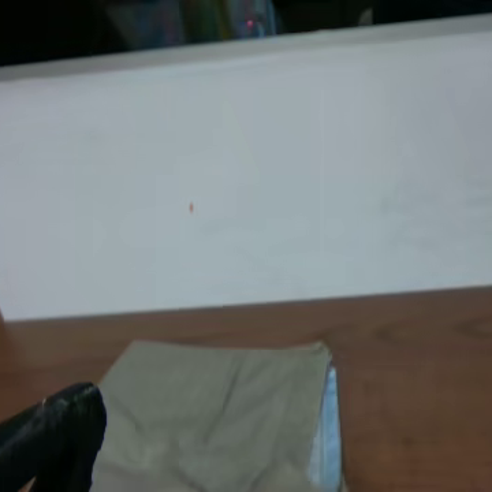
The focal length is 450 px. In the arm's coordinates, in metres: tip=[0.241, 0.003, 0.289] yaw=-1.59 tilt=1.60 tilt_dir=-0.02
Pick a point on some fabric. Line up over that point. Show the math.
Fabric: pixel (211, 407)
Going straight down, the gripper lands: below the image
Error right in the image ≈ -0.131 m
Error up in the image ≈ 0.286 m
Image right, in the arm's axes = (cos(yaw), sin(yaw)) = (cos(-1.59), sin(-1.59)) = (-0.019, -1.000)
Image up, in the arm's axes = (-sin(yaw), cos(yaw)) = (1.000, -0.019)
Move = error right × image right + error up × image up = -0.131 × (-0.019, -1.000) + 0.286 × (1.000, -0.019) = (0.288, 0.126) m
New position = tip + move = (0.241, 0.003) + (0.288, 0.126) = (0.529, 0.129) m
Distance to move = √(0.288² + 0.126²) = 0.314 m
Already lined up (within 0.02 m)? 0.314 ≥ 0.02, so no
